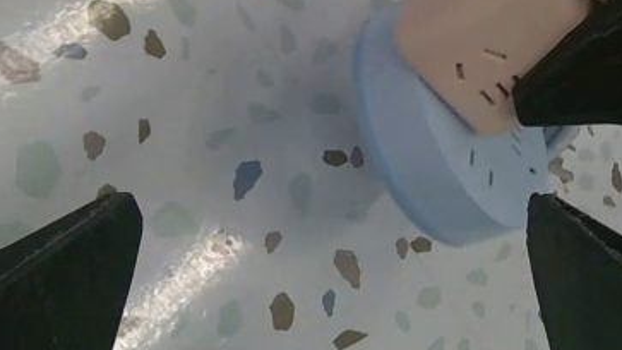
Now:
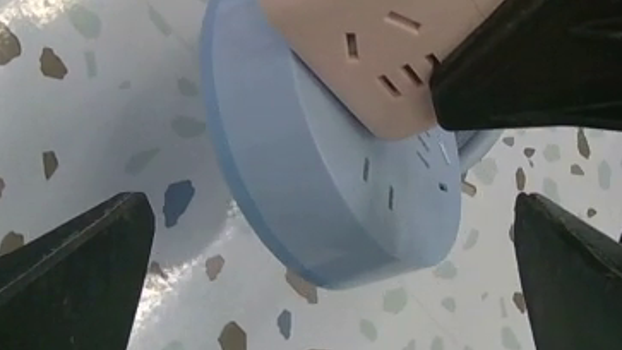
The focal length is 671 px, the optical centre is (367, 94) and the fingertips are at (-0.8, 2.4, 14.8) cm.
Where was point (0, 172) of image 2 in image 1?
[103, 132]
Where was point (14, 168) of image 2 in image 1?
[115, 130]
